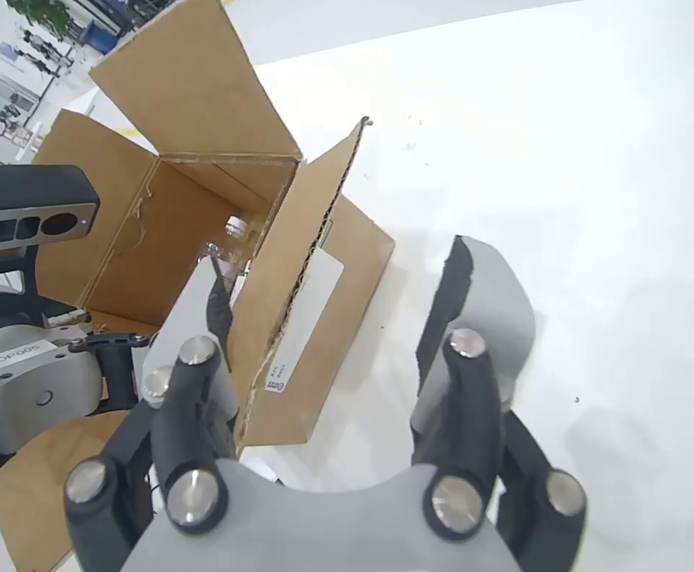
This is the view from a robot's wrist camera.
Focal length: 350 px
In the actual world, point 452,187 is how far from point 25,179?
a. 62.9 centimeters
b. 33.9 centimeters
b.
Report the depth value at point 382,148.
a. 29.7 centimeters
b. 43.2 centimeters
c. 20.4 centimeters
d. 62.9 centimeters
b.
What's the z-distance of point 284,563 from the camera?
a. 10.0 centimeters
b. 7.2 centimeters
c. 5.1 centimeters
c.
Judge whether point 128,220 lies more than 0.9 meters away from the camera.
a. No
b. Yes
a.
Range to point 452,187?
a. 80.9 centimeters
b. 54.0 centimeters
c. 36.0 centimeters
c.
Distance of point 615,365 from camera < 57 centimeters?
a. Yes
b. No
a.
